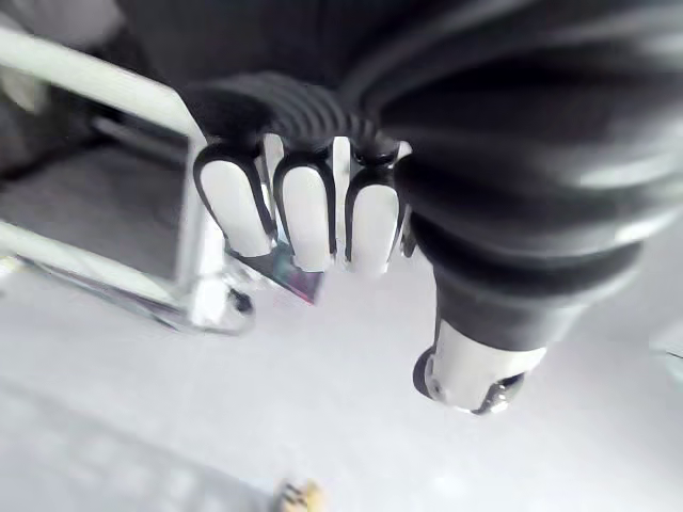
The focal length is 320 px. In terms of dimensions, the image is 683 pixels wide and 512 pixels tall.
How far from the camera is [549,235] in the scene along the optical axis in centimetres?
4.9

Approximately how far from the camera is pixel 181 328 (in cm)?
67.5

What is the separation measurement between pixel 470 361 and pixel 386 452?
60.7 cm

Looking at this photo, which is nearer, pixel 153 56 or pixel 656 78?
pixel 656 78

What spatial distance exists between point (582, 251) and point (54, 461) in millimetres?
658

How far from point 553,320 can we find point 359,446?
64.3 centimetres

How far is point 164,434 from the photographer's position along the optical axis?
1.713 ft

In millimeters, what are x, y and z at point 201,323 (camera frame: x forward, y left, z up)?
(699, 330, -122)

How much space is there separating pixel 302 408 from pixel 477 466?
0.364 metres

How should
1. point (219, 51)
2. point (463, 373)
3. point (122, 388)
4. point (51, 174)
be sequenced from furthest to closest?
point (51, 174) > point (122, 388) > point (463, 373) > point (219, 51)

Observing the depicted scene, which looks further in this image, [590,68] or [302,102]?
[302,102]

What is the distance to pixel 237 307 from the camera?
765 millimetres

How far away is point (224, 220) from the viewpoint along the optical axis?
0.105 meters

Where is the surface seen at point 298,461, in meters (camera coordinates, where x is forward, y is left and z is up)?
(0.563, 0.094, -0.340)

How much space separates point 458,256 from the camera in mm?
62

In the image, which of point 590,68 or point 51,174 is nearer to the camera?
point 590,68

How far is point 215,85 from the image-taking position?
6.9 centimetres

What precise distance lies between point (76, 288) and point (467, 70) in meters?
0.837

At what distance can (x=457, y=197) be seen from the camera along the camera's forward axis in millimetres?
56

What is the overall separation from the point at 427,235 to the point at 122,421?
63.9 cm

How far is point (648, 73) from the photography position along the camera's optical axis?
3.8 cm

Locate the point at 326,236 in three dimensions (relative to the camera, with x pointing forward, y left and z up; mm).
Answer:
(105, 8, 11)

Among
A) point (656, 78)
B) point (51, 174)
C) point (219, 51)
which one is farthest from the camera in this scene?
point (51, 174)
